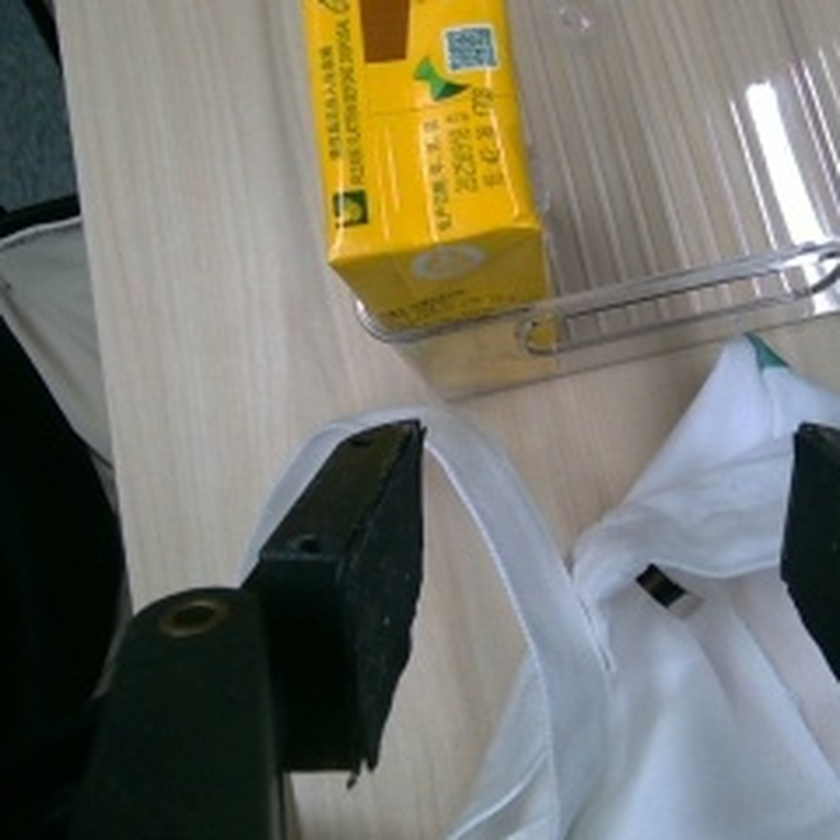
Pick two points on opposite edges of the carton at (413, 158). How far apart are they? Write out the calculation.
True span ≈ 3.7 cm
Edges: (323, 169), (521, 146)
Span in pixels = sqrt((521 - 323)^2 + (169 - 146)^2) = 199 px
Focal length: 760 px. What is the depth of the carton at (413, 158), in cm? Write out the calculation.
Distance = focal length * true span / span in pixels = 760 * 3.7 / 199 = 14.1 cm
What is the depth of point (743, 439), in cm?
21.1
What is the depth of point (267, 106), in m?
0.27
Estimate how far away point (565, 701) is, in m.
0.17
